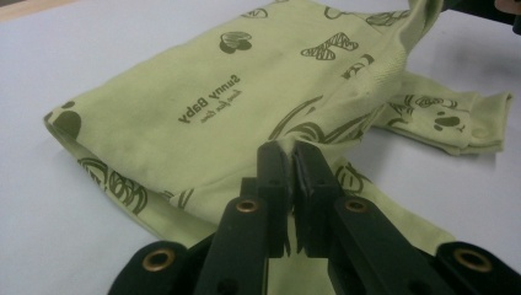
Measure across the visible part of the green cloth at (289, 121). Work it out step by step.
Physical size ≈ 28.6 cm
Edge pixels: (48, 114), (503, 128)
Size in pixels = √((503 - 48)² + (128 - 114)²) = 455 px
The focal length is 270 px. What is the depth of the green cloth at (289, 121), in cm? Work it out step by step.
Distance from the camera = focal length × physical size / size in pixels = 270 × 28.6 / 455 = 17.0 cm
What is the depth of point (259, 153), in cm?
10.0
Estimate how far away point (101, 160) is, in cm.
14.8
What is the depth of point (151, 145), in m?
0.138
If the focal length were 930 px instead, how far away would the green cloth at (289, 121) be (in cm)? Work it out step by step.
Distance from the camera = focal length × physical size / size in pixels = 930 × 28.6 / 455 = 58.5 cm
